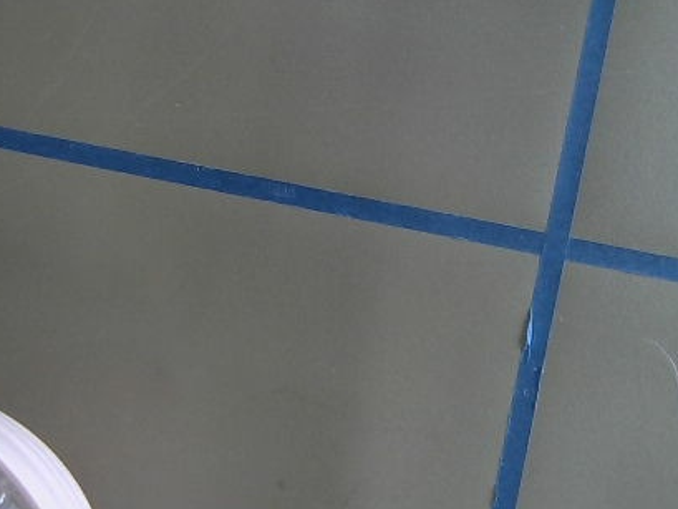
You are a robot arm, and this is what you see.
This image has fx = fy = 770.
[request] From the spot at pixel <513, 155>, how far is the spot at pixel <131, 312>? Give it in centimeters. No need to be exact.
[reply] 19 centimetres
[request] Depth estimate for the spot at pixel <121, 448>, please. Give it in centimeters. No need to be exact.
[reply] 35 centimetres
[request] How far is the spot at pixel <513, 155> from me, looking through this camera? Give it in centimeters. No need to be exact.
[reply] 34 centimetres
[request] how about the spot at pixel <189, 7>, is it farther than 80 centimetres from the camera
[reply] no
